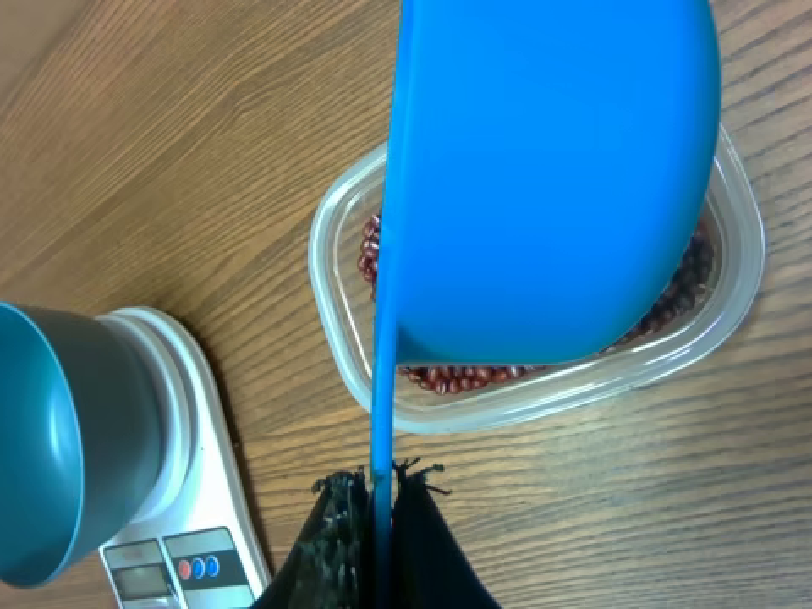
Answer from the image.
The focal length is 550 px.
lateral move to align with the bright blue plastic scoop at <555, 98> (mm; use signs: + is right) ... 23
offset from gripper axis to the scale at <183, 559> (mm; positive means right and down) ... -141, 237
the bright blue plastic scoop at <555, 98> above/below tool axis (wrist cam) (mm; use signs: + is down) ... -65
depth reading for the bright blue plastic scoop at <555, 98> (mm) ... 77
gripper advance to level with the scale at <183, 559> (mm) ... 188
